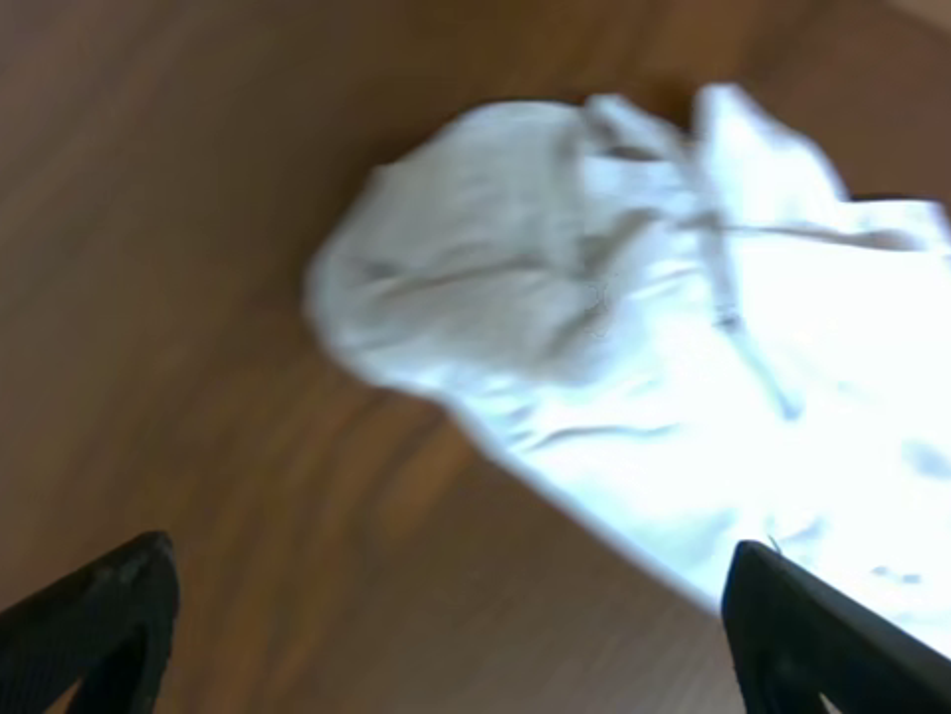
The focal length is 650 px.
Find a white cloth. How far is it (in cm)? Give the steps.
Position in the image: (702, 336)
Edges: (641, 562), (867, 203)
Size in the image = √((867 - 641)² + (562 - 203)²) = 424 px
Actual size ≈ 14.4 cm
Distance from the camera = focal length × actual size / size in the image = 650 × 14.4 / 424 = 22.1 cm
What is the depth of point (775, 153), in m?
0.22
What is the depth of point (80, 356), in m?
0.26
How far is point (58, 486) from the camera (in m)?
0.25
